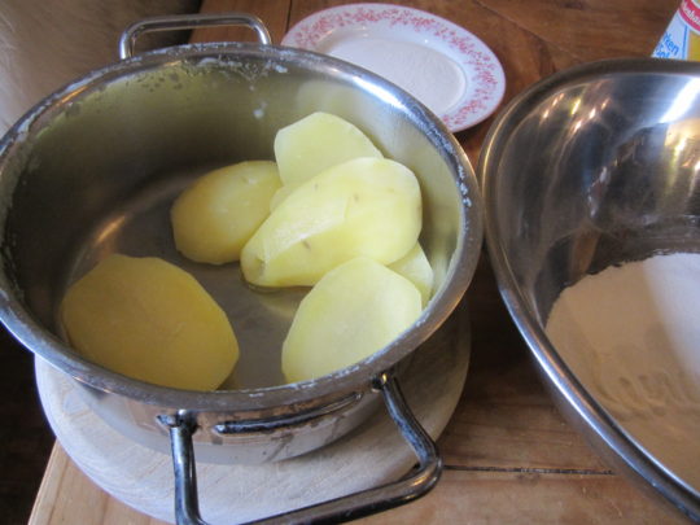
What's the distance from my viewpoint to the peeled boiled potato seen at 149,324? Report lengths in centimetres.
45.7 cm or so.
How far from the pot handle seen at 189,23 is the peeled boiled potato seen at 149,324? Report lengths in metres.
Estimated: 0.174 m.
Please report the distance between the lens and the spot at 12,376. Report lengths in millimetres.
Depth: 726 mm.
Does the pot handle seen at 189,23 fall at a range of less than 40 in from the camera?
yes
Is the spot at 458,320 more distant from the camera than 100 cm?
no
